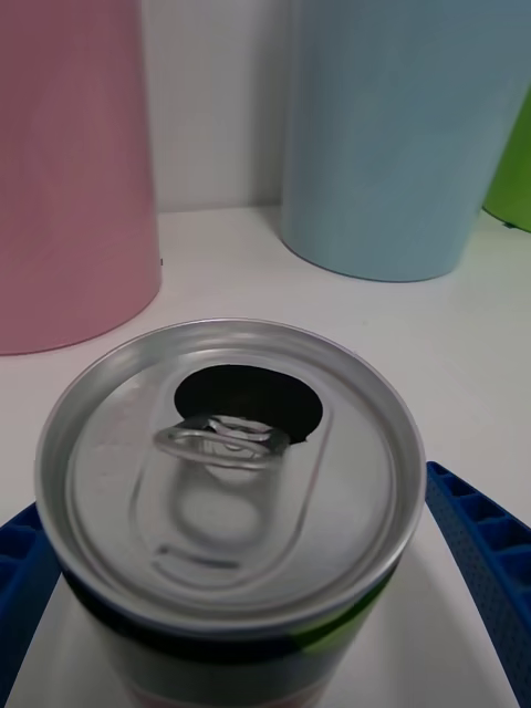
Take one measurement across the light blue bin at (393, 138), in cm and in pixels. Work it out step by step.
Real size: about 13.8 cm
Edge pixels: (288, 129), (505, 143)
Apparent size = sqrt((505 - 288)^2 + (143 - 129)^2) = 217 px
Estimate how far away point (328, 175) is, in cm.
27.9
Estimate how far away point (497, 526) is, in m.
0.113
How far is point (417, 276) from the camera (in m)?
0.307
